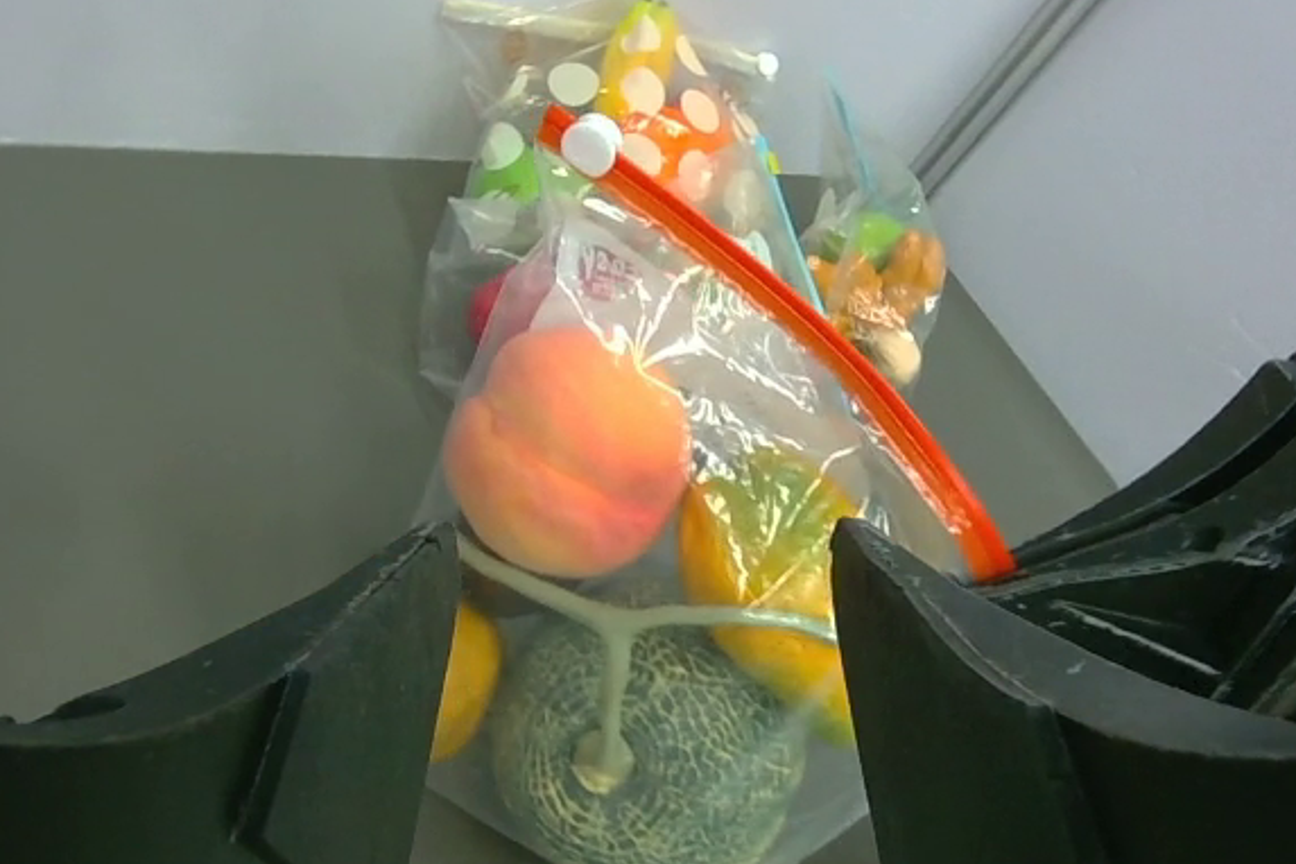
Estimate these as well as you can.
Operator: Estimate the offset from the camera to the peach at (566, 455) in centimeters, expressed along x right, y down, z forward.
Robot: (-2.1, 0.8, 26.7)
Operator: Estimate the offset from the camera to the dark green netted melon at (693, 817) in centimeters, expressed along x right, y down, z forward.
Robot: (1.9, 12.7, 28.8)
